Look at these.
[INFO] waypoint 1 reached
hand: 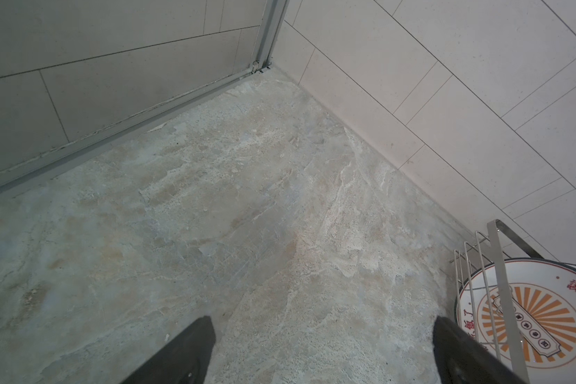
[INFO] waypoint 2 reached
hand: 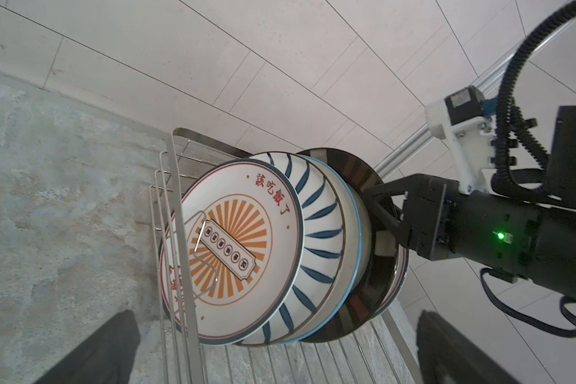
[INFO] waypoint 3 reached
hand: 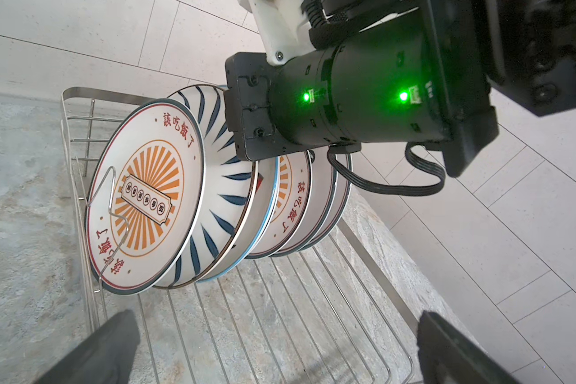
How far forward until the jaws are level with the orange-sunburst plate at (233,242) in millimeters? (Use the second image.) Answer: The orange-sunburst plate at (233,242) is 189 mm ahead.
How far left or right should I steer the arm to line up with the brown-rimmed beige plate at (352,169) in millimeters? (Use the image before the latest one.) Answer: Around 104 mm to the right.
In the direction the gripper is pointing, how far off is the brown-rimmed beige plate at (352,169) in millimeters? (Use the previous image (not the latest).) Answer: Looks like 273 mm.
